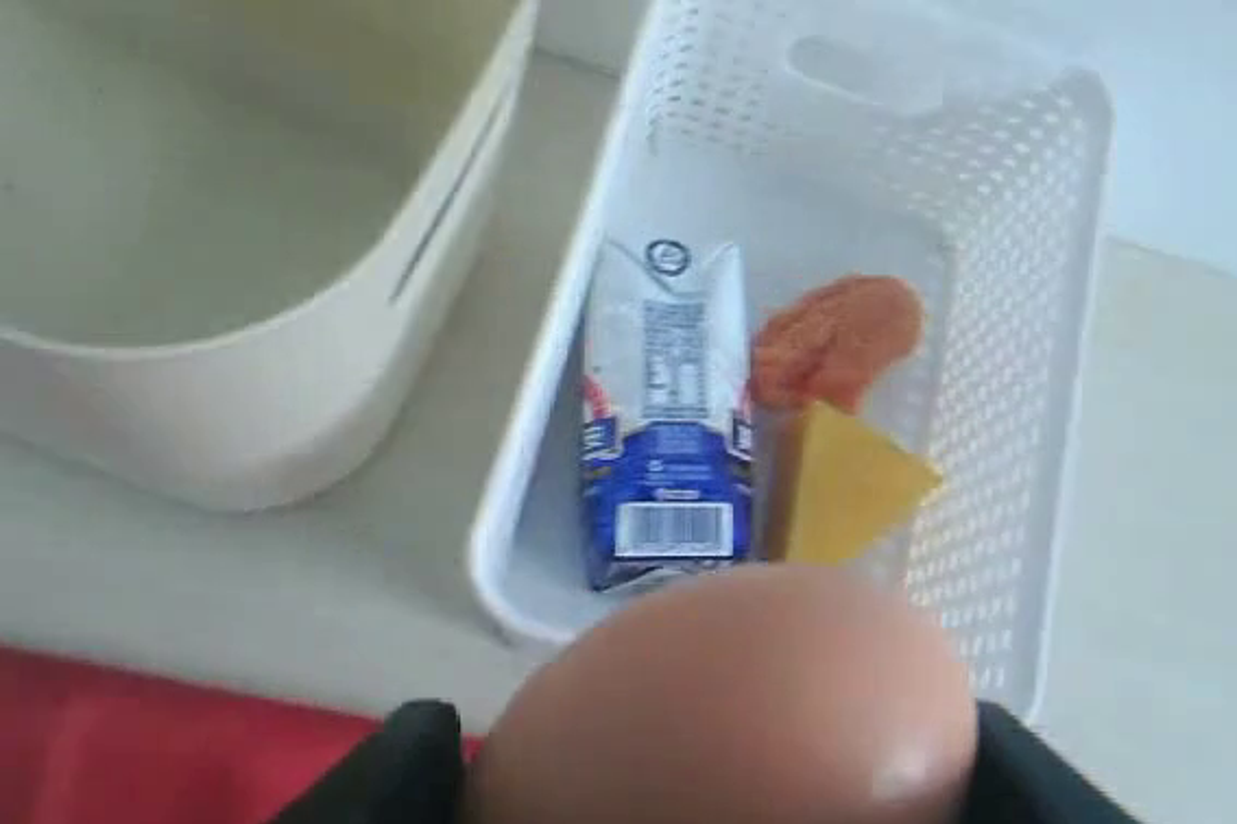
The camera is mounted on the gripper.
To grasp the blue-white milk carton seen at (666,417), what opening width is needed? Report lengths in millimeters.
50 mm
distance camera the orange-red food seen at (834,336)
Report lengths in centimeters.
35.6 cm
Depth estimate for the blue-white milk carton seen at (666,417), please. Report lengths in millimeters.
309 mm
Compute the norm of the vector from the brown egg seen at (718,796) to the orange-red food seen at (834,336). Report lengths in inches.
11.0 in
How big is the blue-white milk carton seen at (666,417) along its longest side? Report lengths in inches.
4.0 in
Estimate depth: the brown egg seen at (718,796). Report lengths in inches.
3.6 in
